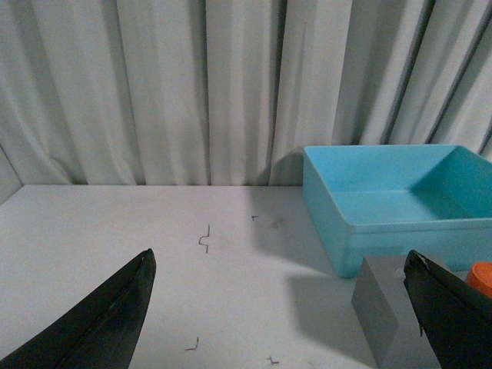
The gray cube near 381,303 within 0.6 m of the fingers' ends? Yes
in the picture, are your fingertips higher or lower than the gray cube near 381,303 Higher
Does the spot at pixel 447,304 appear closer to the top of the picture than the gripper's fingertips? No
